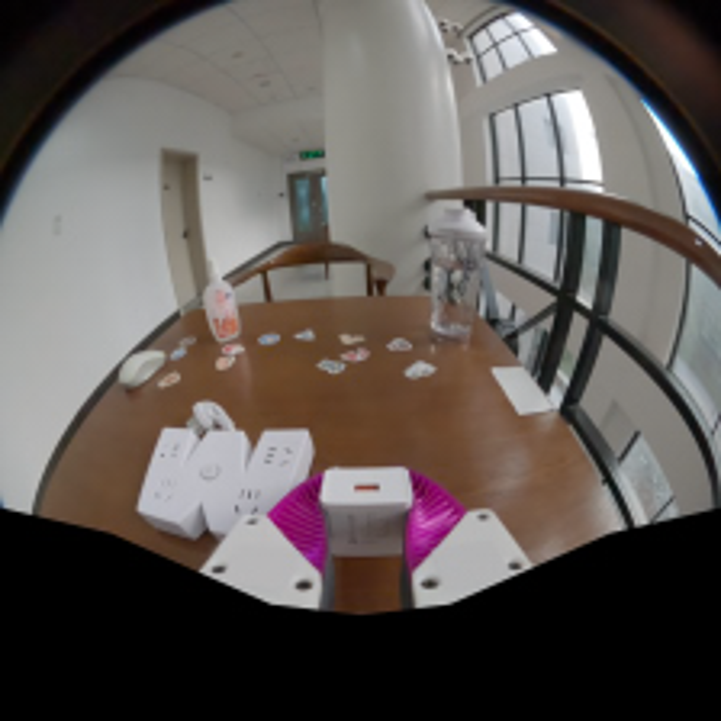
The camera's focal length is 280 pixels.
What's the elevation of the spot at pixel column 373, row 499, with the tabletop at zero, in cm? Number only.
9.7

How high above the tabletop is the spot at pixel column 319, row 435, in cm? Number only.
0.0

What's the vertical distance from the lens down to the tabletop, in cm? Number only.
20.7

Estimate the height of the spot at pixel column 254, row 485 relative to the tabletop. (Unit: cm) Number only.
3.2

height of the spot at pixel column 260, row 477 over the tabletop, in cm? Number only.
3.2

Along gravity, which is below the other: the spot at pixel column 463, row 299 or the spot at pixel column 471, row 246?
spot at pixel column 463, row 299

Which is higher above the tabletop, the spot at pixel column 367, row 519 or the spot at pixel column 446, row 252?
spot at pixel column 446, row 252

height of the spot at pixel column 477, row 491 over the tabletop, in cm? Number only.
0.0

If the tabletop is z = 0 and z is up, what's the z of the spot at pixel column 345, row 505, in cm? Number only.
9.6

